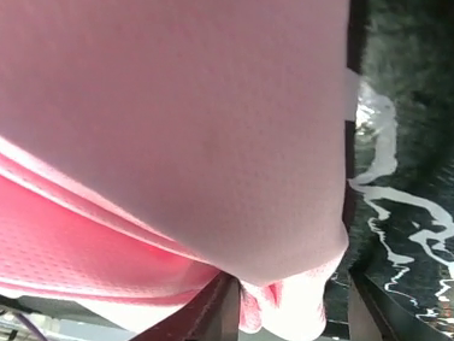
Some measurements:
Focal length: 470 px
From the hand's current position, the pink cloth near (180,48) is to the left.
